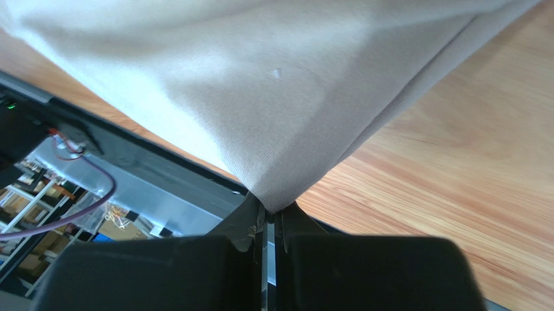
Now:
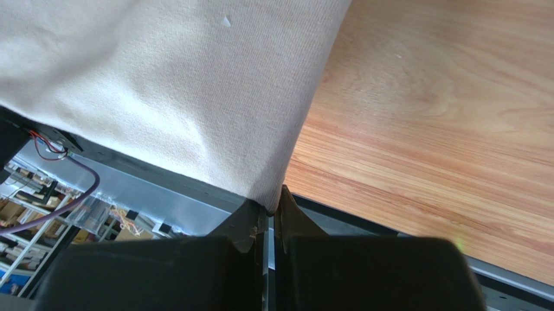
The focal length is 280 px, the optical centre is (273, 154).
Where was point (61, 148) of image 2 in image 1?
[78, 148]
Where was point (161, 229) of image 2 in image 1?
[161, 233]
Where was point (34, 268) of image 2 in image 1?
[9, 253]
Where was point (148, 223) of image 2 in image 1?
[147, 224]
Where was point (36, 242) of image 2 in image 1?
[14, 225]
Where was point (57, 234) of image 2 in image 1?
[37, 220]
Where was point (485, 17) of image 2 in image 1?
out of view
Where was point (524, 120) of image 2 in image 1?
out of view
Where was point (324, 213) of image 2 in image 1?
hidden
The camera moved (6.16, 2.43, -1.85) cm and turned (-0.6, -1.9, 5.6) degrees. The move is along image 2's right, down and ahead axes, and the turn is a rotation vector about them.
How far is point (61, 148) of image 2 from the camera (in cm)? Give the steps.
Match in image 1: (78, 148)
Lens distortion: small
Corrected for the turn = (78, 148) rotated by (0.6, 1.9, -5.6) degrees = (92, 163)
Disparity in x = 92 − 61 = 31 px
Pixels from centre = 92 − 273 = -181 px
Depth = (focal length × move right − pixels from centre × move ahead) ÷ disparity = (280 × 6.16 − (-181) × (-1.85)) ÷ 31 = (1724.8 − 334.85) ÷ 31 = 1389.95 ÷ 31 = 44.8 cm
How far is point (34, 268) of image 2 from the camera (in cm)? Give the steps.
Match in image 1: (9, 253)
Lens distortion: small
Corrected for the turn = (9, 253) rotated by (0.6, 1.9, -5.6) degrees = (37, 271)
Disparity in x = 37 − 34 = 3 px, too small to triangulate
Depth ≈ 357.0 cm
